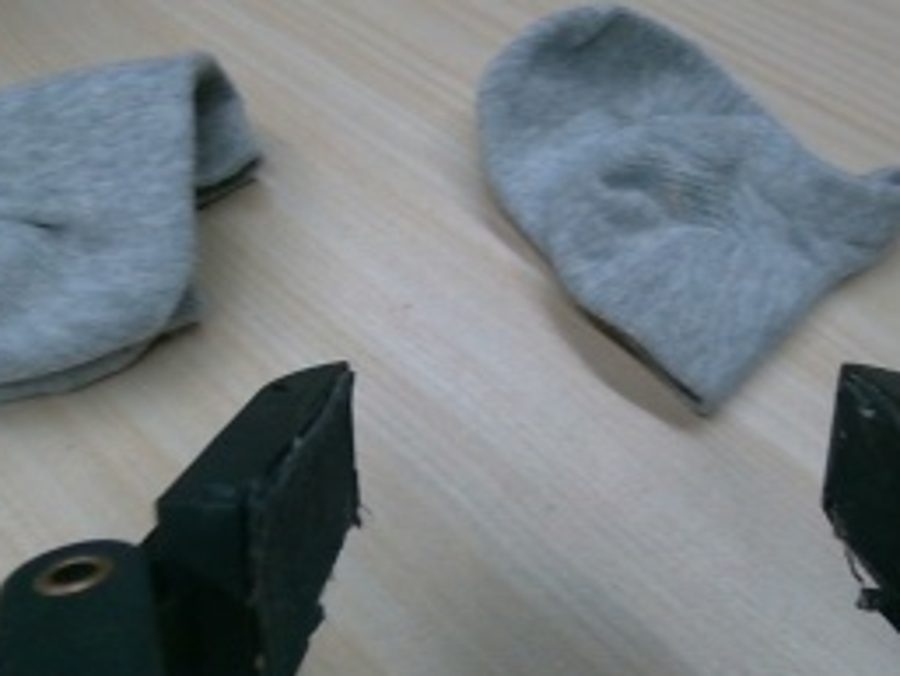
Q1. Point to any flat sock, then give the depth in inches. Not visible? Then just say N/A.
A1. column 677, row 190, 6.8 in

